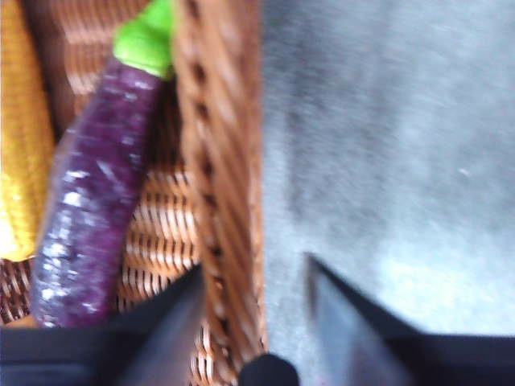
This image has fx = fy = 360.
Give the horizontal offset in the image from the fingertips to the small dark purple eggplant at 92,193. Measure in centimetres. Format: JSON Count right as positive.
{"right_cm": -6.1}
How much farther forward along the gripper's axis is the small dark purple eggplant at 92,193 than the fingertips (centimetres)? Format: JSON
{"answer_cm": 1.4}
